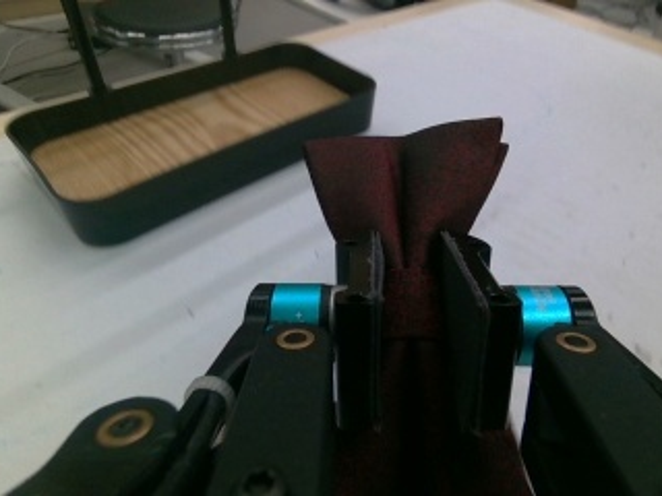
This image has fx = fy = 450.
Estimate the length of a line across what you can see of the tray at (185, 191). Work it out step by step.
Actual size ≈ 19.5 cm
Edge pixels: (46, 185), (373, 95)
Size in the image = √((373 − 46)² + (185 − 95)²) = 339 px
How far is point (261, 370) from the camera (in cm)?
6.2
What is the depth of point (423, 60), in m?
0.405
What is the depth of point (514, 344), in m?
0.075
